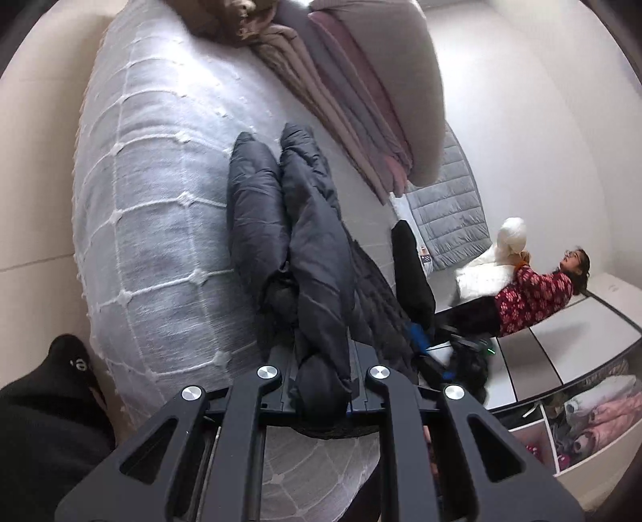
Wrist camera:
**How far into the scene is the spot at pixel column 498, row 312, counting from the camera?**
97.4 cm

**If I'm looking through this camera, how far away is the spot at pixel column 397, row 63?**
51.2 cm

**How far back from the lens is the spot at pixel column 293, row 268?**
10.2 cm

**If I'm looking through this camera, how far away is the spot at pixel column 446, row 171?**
179.9 cm

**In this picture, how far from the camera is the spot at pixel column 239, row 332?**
19.6 cm

